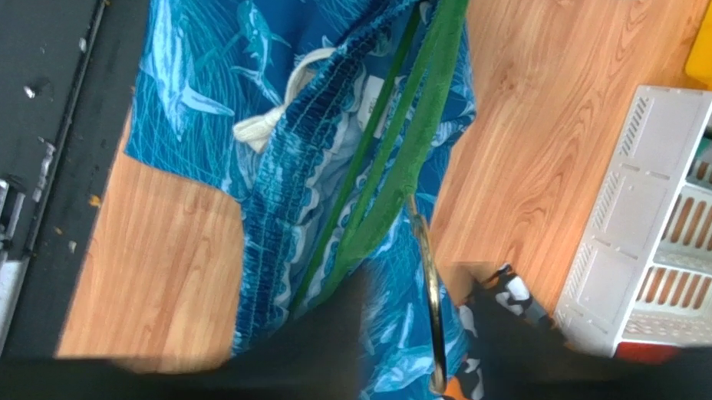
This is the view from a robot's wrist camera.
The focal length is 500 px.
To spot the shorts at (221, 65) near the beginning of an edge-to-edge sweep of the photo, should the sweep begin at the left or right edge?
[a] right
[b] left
b
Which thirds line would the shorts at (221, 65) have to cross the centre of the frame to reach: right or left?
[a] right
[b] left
a
